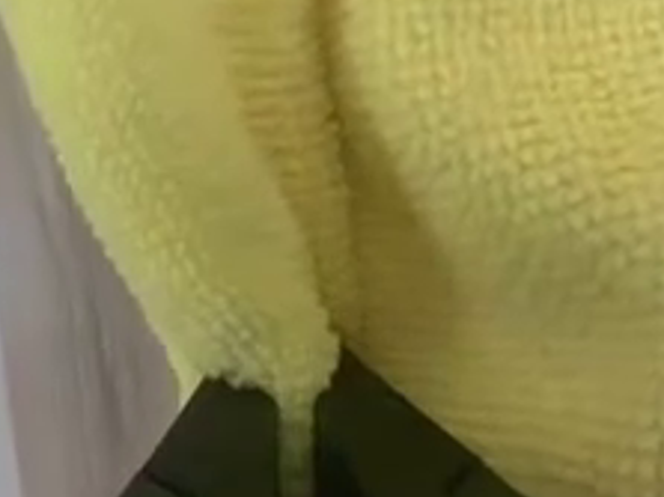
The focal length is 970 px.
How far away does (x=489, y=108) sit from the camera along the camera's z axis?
0.104 metres

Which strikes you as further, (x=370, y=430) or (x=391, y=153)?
(x=391, y=153)

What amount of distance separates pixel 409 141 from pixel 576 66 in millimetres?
18

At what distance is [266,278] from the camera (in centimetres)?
10.0

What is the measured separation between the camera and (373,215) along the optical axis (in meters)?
0.111

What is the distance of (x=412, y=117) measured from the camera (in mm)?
106

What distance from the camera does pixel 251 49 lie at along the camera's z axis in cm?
10.7

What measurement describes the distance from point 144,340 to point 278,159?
32 millimetres

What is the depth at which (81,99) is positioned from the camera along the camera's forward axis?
9.6 centimetres

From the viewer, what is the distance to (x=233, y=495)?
0.071 meters

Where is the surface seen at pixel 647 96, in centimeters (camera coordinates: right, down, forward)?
(3.1, -1.5, 10.2)

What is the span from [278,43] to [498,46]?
0.023m

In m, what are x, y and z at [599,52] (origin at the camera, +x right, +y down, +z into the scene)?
(0.027, -0.020, 0.104)

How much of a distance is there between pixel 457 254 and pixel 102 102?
0.041 m

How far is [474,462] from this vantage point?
0.079 m

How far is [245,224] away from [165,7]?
0.024 metres

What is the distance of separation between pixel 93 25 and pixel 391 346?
0.049 metres

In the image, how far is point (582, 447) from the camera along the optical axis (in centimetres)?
10.3

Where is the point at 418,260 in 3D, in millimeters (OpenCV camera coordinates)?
(9, 1, 110)

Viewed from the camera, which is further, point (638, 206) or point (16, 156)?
point (16, 156)
